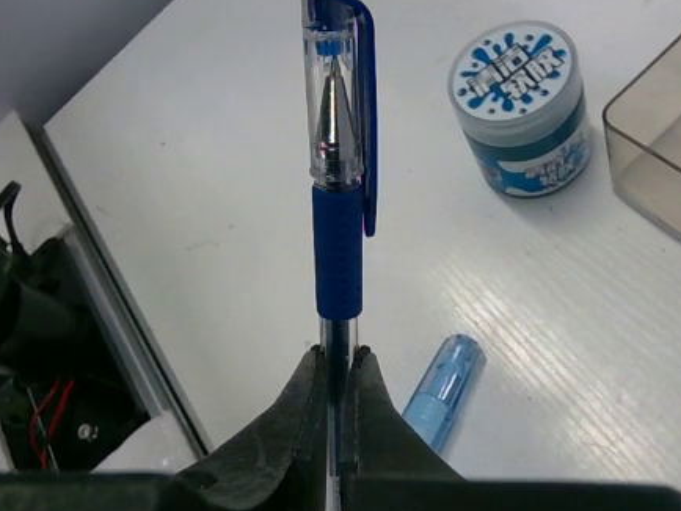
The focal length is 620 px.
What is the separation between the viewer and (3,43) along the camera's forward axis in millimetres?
589

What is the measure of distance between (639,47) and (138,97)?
40.5 centimetres

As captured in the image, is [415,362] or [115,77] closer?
[415,362]

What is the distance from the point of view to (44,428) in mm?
424

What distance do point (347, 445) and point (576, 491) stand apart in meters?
0.059

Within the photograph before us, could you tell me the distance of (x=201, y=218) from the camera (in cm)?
45.4

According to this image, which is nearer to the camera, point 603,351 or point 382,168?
point 603,351

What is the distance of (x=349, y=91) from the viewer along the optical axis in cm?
11.5

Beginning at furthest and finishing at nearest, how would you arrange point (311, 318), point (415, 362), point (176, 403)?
1. point (176, 403)
2. point (311, 318)
3. point (415, 362)

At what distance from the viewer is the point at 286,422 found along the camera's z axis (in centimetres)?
9.8

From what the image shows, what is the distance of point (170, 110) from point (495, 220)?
309 millimetres

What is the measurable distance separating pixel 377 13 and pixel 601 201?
23.5 cm

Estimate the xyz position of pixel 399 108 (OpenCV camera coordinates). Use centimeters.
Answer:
(4.0, -9.8, 41.6)

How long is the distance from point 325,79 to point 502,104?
7.98 inches

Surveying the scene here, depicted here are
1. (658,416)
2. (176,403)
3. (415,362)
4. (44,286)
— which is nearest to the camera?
(658,416)

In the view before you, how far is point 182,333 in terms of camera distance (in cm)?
41.6

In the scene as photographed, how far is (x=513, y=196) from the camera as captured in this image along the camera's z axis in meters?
0.349

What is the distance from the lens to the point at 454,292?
1.119ft

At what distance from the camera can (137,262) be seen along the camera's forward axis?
1.528 feet

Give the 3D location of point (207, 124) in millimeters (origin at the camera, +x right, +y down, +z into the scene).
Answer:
(-104, -103, 497)

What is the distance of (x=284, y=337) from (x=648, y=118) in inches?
9.26

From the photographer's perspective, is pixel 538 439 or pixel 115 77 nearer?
pixel 538 439

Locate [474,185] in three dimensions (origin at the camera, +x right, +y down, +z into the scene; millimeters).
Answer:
(80, -41, 365)
